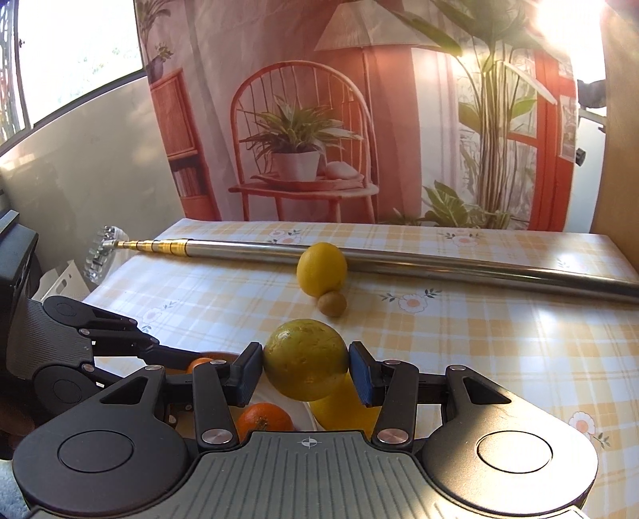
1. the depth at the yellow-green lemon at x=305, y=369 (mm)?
Roughly 128 millimetres from the viewpoint.
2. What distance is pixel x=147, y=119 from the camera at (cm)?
Roughly 99.2 centimetres.
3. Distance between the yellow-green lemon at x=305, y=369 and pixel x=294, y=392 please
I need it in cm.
It comes to 1.5 centimetres.
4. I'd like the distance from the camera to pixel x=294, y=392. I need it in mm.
That's 133 millimetres.
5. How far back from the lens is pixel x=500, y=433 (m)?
Roughly 0.049 metres.
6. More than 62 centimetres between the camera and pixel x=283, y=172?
Yes
